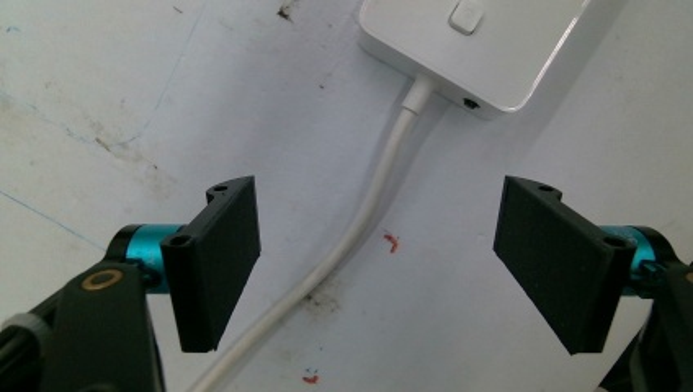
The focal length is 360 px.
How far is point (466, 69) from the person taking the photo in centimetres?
15.8

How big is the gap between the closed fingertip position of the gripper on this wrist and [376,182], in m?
0.079

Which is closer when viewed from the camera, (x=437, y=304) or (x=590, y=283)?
(x=590, y=283)

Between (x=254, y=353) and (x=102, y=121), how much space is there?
0.161 m

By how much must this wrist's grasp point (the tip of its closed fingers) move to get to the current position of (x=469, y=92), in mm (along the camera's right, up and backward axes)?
(46, 49, -48)

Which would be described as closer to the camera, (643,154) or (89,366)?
(89,366)

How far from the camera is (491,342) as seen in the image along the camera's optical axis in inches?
8.01

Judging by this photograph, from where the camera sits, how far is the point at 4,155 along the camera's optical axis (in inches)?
8.07

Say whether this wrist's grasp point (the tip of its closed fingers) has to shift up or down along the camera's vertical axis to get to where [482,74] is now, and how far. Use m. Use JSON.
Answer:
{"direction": "up", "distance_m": 0.056}

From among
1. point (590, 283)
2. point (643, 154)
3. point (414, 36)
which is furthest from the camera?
point (643, 154)

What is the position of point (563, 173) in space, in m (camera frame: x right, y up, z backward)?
(0.116, 0.012, -0.190)

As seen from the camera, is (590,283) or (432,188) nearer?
(590,283)

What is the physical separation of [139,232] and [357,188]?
0.127m

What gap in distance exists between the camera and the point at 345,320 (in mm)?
206

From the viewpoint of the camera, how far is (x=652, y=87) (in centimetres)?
18.2

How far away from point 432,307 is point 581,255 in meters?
0.136

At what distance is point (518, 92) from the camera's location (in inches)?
6.20

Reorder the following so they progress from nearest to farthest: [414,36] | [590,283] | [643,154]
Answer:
[590,283], [414,36], [643,154]

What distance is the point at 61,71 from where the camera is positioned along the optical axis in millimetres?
197

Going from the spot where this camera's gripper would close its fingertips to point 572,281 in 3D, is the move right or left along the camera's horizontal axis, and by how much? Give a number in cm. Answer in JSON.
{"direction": "right", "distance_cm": 4.1}

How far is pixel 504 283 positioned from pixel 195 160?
18.7 cm

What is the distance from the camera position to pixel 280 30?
0.619 feet

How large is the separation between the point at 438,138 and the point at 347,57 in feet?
0.213

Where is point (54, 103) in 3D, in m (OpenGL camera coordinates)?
(-0.166, 0.053, -0.200)

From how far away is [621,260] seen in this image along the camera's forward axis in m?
0.070

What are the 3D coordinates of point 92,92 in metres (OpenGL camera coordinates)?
(-0.143, 0.059, -0.198)

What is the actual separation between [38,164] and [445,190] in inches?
9.21
